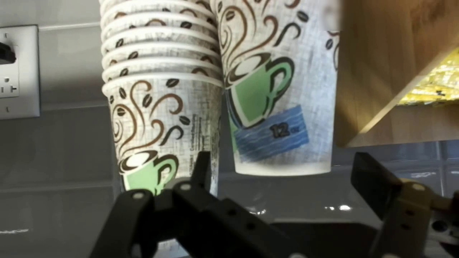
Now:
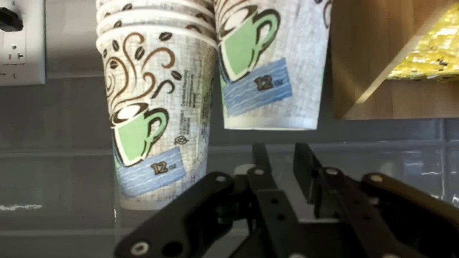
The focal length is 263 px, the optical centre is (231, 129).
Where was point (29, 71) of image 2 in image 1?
[23, 104]
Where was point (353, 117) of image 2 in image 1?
[355, 144]
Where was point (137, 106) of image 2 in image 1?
[146, 154]
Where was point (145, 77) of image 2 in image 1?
[153, 124]
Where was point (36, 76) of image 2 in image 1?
[30, 109]
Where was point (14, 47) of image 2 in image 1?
[7, 80]
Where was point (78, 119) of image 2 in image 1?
[75, 151]
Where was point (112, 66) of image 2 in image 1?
[119, 113]
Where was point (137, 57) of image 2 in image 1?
[144, 105]
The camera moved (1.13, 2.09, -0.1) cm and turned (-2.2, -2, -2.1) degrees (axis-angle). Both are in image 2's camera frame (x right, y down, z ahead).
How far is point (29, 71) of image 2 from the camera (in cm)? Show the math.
In image 1: (23, 104)
Lens distortion: small
Without the rotation = (23, 104) rotated by (2.2, 2, 2.1) degrees = (38, 87)
Parallax in y = 87 - 71 = 16 px
Pixels from centre = 87 - 129 = -42 px
Depth = (focal length * move down - pixels from centre * move ahead) / parallax = (263 * 2.09 - (-42) * (-0.1)) / 16 = (549.67 - 4.2) / 16 = 545.47 / 16 = 34.1 cm
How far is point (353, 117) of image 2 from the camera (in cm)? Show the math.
In image 1: (355, 144)
Lens distortion: small
Without the rotation = (355, 144) rotated by (2.2, 2, 2.1) degrees = (366, 139)
Parallax in y = 139 - 117 = 22 px
Pixels from centre = 139 - 129 = 10 px
Depth = (focal length * move down - pixels from centre * move ahead) / parallax = (263 * 2.09 - 10 * (-0.1)) / 22 = (549.67 - (-1)) / 22 = 550.67 / 22 = 25.0 cm
